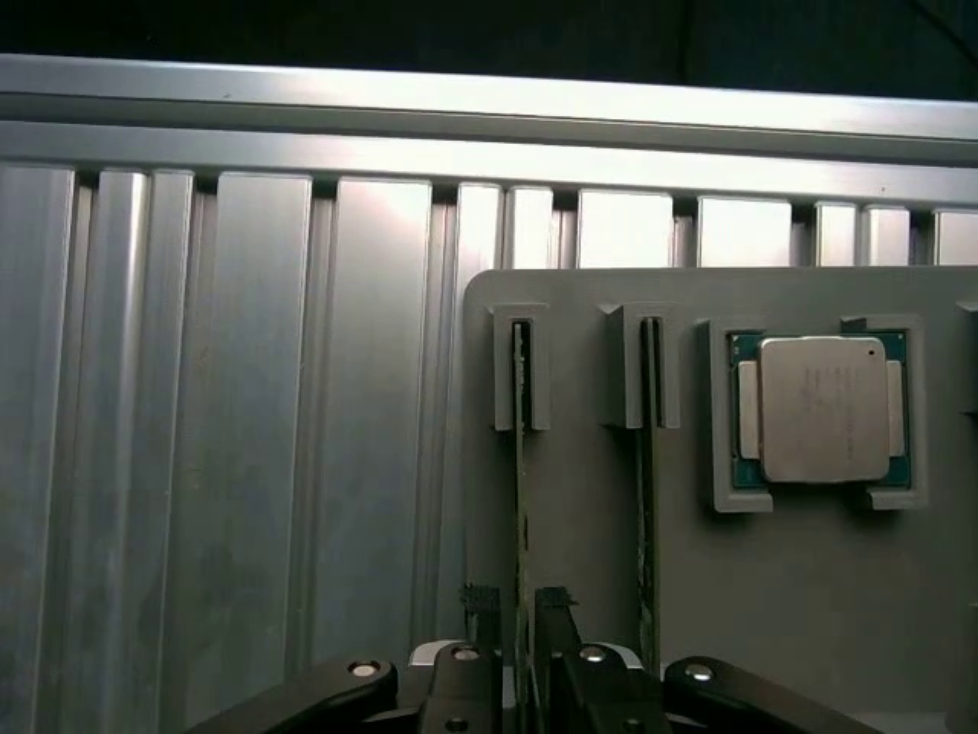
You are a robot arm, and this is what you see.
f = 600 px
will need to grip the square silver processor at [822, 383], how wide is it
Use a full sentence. Edge to edge, the square silver processor at [822, 383] spans 3.8 centimeters.
